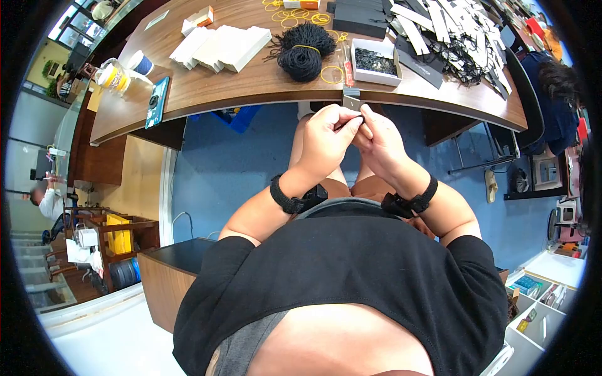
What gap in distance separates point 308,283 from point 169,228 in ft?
4.481

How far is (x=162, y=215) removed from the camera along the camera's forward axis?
1.135 meters

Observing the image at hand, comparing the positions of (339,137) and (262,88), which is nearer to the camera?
(339,137)

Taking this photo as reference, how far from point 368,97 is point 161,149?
1780mm

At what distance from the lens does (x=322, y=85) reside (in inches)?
13.72

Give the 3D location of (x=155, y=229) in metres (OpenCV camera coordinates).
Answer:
(-1.112, 0.361, 1.145)

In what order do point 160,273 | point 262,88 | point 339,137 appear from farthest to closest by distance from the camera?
1. point 160,273
2. point 262,88
3. point 339,137

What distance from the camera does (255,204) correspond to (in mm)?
339

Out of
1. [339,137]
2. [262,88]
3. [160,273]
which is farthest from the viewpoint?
[160,273]

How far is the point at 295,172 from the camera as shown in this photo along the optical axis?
28.3 cm

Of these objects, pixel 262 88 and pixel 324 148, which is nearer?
pixel 324 148

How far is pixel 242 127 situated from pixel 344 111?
0.980 meters

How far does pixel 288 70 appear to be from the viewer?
33.0cm

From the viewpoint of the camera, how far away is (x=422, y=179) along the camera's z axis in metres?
0.269

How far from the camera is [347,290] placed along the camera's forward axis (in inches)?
6.89

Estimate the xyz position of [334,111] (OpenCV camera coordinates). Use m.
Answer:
(0.044, -0.094, 0.242)

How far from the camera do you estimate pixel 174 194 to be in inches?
46.64

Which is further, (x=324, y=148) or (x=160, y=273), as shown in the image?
(x=160, y=273)

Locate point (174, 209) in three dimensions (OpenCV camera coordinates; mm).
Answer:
(-912, 202, 1179)

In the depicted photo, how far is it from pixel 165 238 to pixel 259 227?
1.252 metres

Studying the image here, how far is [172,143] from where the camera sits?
118.4cm

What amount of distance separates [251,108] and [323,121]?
38.17 inches

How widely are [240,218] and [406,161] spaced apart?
297 mm
